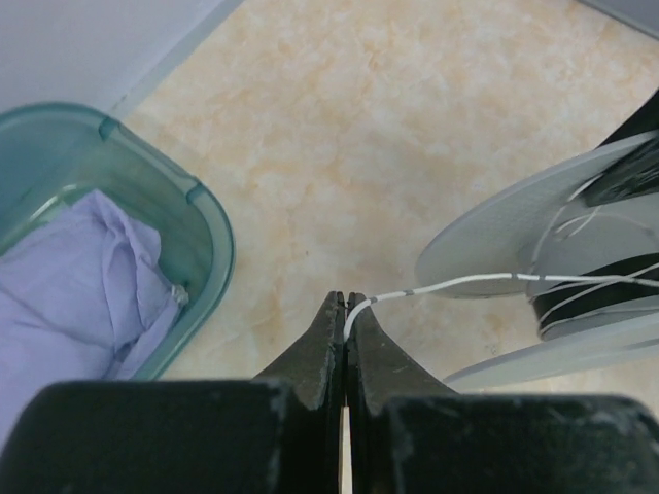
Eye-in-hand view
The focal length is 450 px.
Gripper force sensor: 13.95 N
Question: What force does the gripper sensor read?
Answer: 13.95 N

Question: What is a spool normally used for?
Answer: It is used for winding and storing cord, thread or wire.

Question: Tell me how far it is between the spool at [531, 222] and the spot at [73, 221]. In cm, please. No need to be exact. Use a full sentence.
Answer: The spool at [531, 222] and the spot at [73, 221] are 35 centimetres apart.

Question: Which of the spool at [531, 222] and the spot at [437, 211] is the camera farther from? Use a full sentence.
Answer: Of the two, the spool at [531, 222] and the spot at [437, 211], the farther is the spot at [437, 211].

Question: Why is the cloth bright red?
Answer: It isn't red; the cloth is lavender.

Question: Less than 20 centimetres from the camera: is that where the spot at [396, 272] is? Return a boolean.
Answer: False

Question: Tell me which of the spot at [410, 20] and the spot at [80, 281] is more distant from the lens. Use a full sentence.
Answer: Of the spot at [410, 20] and the spot at [80, 281], the one with the larger depth is the spot at [410, 20].

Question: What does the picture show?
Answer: A black gripper holds the end of a white cord coming off a spool, beside a teal translucent container with a lavender cloth in it, on a cream mottled surface.

